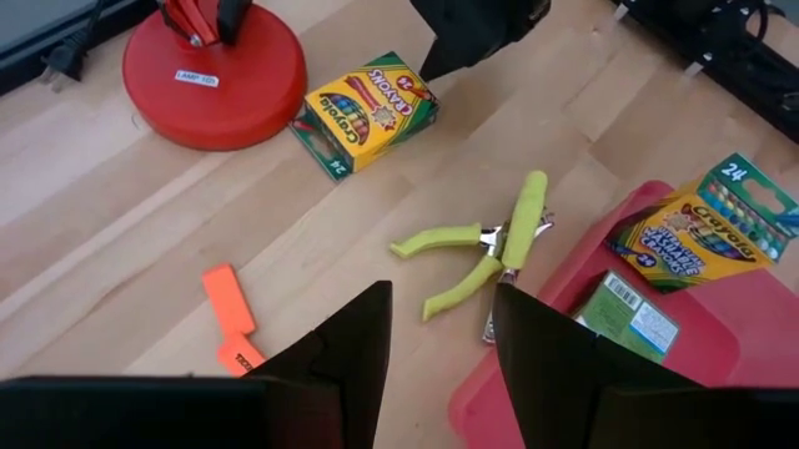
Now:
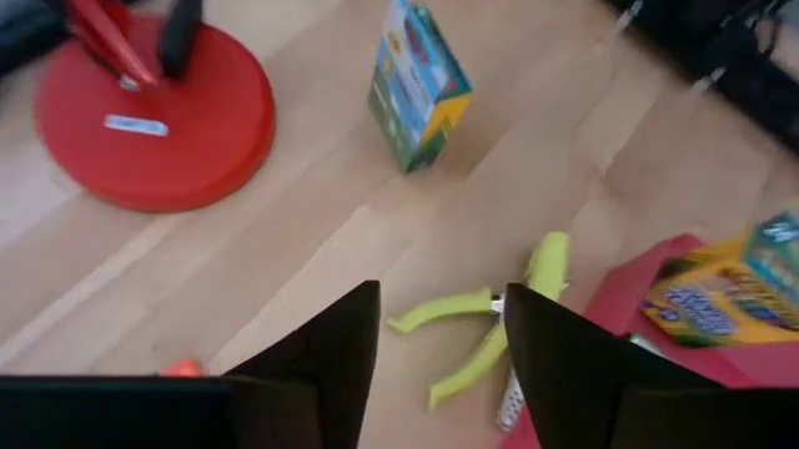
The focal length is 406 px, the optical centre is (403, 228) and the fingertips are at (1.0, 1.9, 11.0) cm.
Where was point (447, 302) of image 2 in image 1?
[443, 232]
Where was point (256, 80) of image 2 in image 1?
[292, 48]
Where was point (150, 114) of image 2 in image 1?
[208, 70]
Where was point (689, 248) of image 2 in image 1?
[662, 195]
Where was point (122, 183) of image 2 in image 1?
[184, 122]
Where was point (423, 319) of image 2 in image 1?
[422, 245]
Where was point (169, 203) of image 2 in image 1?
[217, 142]
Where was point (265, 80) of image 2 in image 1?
[300, 50]
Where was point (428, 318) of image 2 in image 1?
[426, 245]
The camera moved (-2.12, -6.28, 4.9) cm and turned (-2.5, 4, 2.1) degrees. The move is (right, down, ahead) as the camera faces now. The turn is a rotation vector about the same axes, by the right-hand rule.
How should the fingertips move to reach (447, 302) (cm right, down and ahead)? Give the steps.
Match in image 1: (443, 232)
Lens distortion: small
With the camera's turn undone = (443, 232) rotated by (2.5, -4, -2.1) degrees = (414, 213)
Shift in y = 213 - 302 = -89 px
Pixels from centre = 213 - 228 = -15 px
Depth = (focal length × move down - pixels from centre × move ahead) / shift = (406 × (-6.28) - (-15) × 4.9) / (-89) = (-2549.68 - (-73.5)) / (-89) = -2476.18 / (-89) = 27.8 cm
Right of the camera = (x - centre x) × depth / focal length = (447 - 403) × 27.8 / 406 = 3.0 cm
Down from the camera = (y - centre y) × depth / focal length = (302 - 228) × 27.8 / 406 = 5.1 cm
From the fingertips = (right, down, depth) - fingertips = (3.0, 5.1, 27.8) - (1.0, 1.9, 11.0) = (2.0, 3.2, 16.8) cm
Between the fingers? no
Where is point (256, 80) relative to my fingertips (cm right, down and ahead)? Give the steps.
Match in image 1: (292, 48)
Lens distortion: small
With the camera's turn undone = (292, 48) rotated by (2.5, -4, -2.1) degrees = (251, 27)
Shift in y = 27 - 80 = -53 px
Pixels from centre = 27 - 228 = -201 px
Depth = (focal length × move down - pixels from centre × move ahead) / shift = (406 × (-6.28) - (-201) × 4.9) / (-53) = (-2549.68 - (-984.9)) / (-53) = -1564.78 / (-53) = 29.5 cm
Right of the camera = (x - centre x) × depth / focal length = (256 - 403) × 29.5 / 406 = -10.7 cm
Down from the camera = (y - centre y) × depth / focal length = (80 - 228) × 29.5 / 406 = -10.8 cm
From the fingertips = (right, down, depth) - fingertips = (-10.7, -10.8, 29.5) - (1.0, 1.9, 11.0) = (-11.7, -12.7, 18.5) cm
Between the fingers? no
